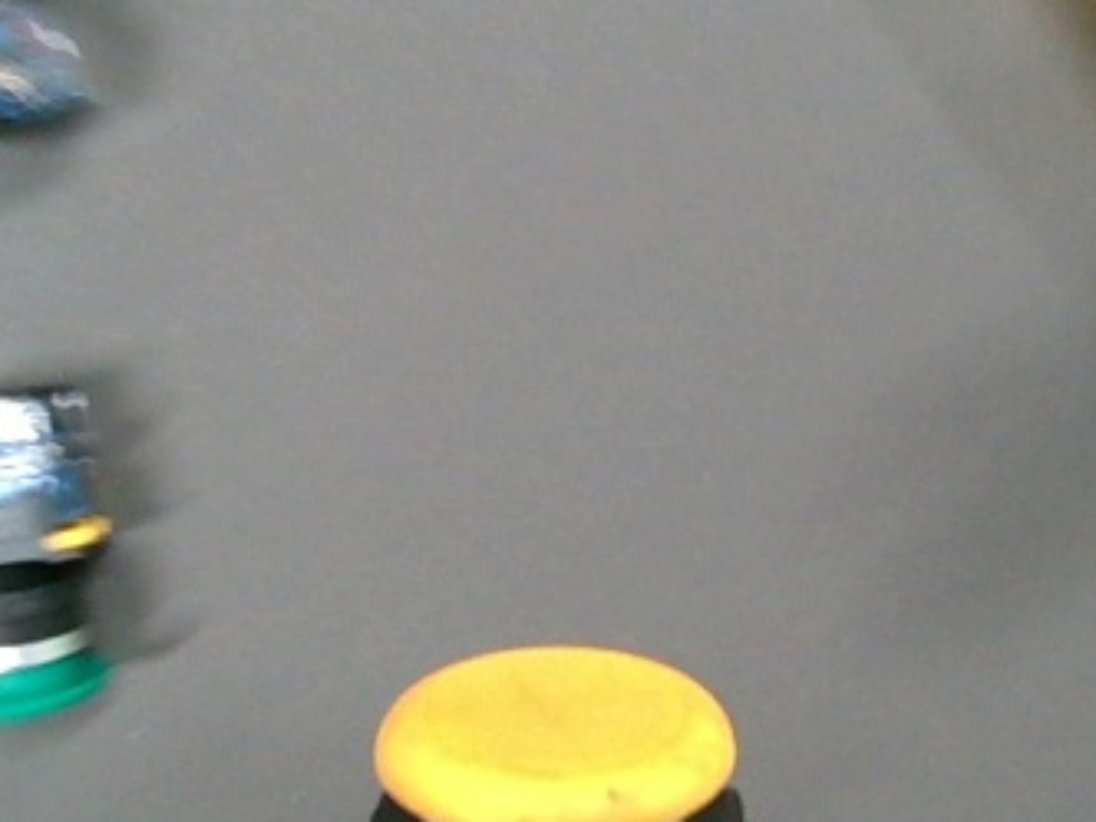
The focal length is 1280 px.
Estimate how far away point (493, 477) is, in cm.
34.0
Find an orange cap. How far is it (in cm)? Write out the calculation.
Pixel: (536, 747)
Edge pixels: (377, 751), (734, 751)
Span in the image = 734 - 377 = 357 px
True span: about 3.8 cm
Depth = focal length * true span / span in the image = 1280 * 3.8 / 357 = 13.6 cm
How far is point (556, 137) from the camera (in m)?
0.323
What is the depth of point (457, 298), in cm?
33.0
